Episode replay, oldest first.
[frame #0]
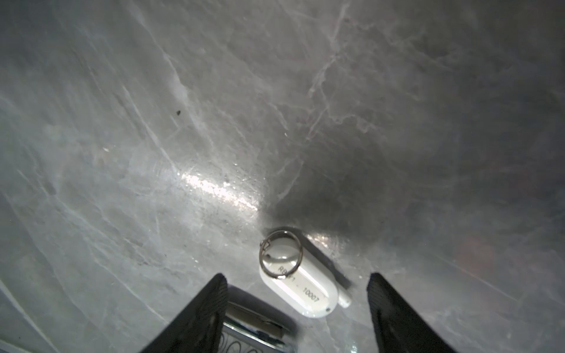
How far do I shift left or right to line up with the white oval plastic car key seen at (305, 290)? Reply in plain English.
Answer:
Close to 0.8 cm to the right.
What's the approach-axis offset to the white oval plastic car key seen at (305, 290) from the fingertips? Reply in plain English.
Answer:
Estimated 1.3 cm.
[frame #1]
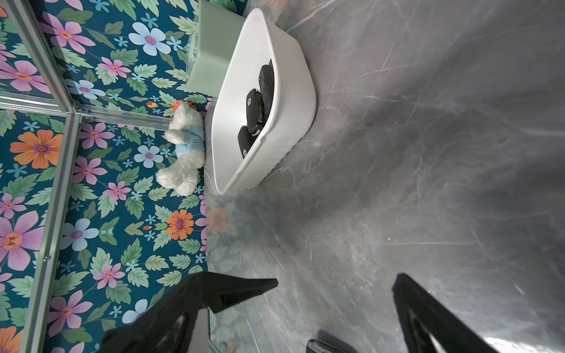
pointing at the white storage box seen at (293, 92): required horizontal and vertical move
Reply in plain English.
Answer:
0.2 cm to the right and 6.6 cm up should do it.
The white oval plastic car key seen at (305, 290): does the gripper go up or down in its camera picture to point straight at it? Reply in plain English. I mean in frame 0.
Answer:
Nudge it down.
